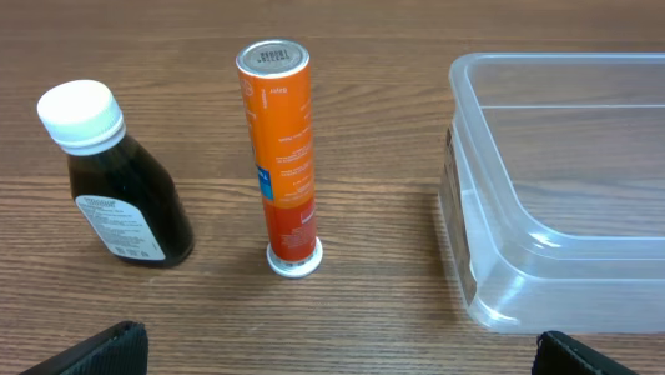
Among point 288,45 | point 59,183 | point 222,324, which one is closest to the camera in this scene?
point 288,45

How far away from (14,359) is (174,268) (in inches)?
3.49

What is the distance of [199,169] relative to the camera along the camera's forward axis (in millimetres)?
306

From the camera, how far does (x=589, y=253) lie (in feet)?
0.527

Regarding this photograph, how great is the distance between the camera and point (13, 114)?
349 millimetres

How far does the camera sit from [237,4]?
49.5 cm

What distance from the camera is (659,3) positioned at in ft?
1.683

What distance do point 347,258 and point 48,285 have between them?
17.9cm

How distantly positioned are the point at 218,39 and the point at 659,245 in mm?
418

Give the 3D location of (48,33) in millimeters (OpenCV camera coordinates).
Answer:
(-307, -166, 445)

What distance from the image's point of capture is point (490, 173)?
17.9 cm

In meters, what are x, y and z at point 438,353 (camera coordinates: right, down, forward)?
(0.057, 0.088, 0.212)

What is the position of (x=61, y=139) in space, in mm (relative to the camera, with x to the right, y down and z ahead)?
(-115, -20, 174)

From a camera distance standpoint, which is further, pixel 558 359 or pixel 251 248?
pixel 251 248

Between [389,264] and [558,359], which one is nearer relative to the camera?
[558,359]

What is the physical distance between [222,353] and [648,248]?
0.203 metres

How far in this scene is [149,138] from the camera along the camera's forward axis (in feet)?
1.078

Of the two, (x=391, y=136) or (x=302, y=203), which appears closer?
(x=302, y=203)

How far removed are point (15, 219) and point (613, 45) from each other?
22.54 inches

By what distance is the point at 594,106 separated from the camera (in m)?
0.295

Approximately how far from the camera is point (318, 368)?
0.678 feet

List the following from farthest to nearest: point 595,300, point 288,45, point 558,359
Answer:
point 595,300, point 288,45, point 558,359

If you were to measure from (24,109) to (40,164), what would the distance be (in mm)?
82
